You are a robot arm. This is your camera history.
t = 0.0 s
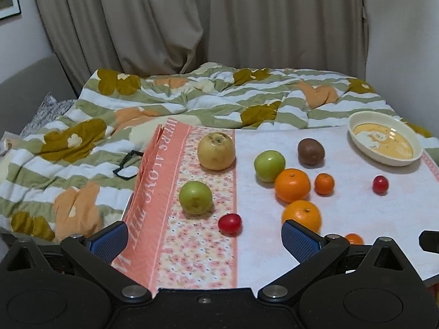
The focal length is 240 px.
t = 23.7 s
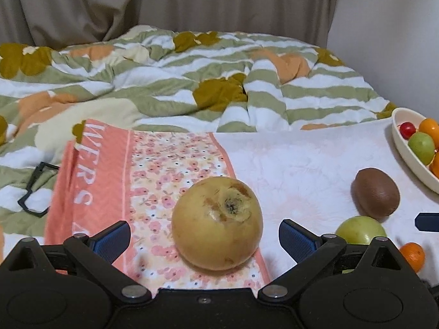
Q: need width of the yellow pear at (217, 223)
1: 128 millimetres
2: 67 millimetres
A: 2
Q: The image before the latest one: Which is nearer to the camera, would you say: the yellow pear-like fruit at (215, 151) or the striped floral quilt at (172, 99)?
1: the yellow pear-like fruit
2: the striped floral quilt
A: 1
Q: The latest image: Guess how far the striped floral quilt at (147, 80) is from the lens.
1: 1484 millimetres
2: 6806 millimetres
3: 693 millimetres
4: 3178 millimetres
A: 3
